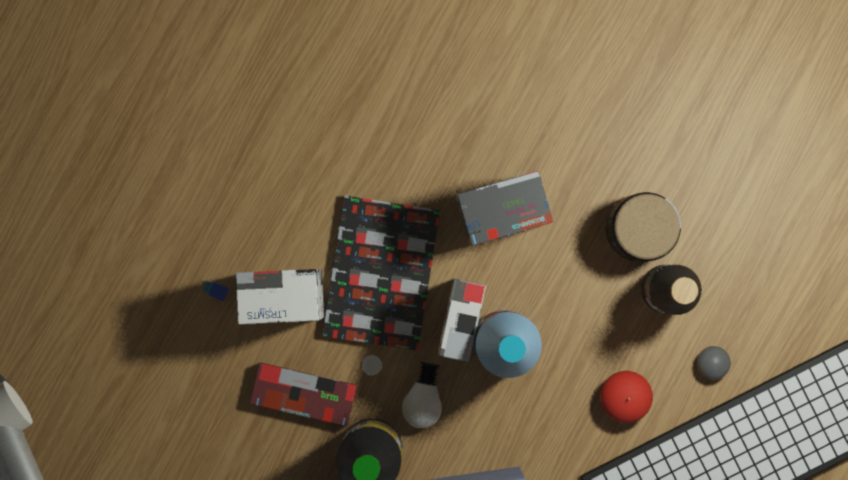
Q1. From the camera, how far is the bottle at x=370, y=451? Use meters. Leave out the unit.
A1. 2.79

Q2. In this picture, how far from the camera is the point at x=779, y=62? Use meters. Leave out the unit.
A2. 3.03

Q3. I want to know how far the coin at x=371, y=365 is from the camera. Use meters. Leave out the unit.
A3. 3.03

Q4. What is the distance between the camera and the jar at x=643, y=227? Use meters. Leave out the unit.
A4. 2.91

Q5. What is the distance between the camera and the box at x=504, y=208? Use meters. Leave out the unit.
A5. 2.86

